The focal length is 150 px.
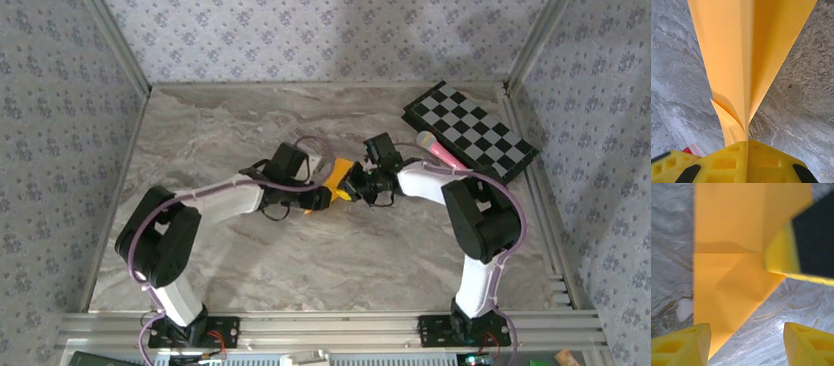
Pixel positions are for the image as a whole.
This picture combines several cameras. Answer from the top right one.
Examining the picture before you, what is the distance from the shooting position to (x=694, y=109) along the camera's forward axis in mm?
236

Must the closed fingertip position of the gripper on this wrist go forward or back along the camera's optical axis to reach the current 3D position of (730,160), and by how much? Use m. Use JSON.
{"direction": "back", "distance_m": 0.022}

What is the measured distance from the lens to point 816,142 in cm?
9.4

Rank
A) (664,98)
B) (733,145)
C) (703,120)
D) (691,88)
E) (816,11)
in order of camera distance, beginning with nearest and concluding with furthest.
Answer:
(816,11) → (733,145) → (691,88) → (703,120) → (664,98)

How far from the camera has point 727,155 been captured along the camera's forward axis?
2.83 inches

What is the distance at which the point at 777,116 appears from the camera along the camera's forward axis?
4.26 inches

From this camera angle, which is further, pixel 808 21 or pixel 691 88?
pixel 691 88

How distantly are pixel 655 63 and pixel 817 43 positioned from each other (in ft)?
0.911

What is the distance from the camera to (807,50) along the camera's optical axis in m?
0.071

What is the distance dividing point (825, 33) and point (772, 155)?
0.197 feet

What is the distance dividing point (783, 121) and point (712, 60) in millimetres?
77

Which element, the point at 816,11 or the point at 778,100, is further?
the point at 778,100

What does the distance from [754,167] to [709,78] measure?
107mm

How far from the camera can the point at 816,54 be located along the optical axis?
0.069 metres

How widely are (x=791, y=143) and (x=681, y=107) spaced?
23.3 cm

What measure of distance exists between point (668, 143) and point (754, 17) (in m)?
0.678

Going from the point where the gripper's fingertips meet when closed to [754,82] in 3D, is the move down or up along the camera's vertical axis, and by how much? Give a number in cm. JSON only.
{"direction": "up", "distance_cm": 4.1}

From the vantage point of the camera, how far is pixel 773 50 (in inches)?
3.14

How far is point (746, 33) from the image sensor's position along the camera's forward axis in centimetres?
8.4

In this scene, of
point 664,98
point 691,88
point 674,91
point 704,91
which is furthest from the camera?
point 664,98

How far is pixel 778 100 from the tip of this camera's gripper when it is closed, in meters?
0.037

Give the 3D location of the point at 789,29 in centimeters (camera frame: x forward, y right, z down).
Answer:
(7.0, 2.2, -2.9)

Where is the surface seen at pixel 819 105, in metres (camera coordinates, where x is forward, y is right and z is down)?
(0.080, 0.042, 0.008)

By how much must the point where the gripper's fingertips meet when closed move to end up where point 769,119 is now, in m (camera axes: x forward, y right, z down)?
(0.023, 0.019, -0.014)

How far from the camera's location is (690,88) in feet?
0.672

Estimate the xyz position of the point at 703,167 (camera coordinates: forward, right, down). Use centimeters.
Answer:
(6.1, -1.6, 3.2)

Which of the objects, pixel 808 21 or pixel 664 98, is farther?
pixel 664 98
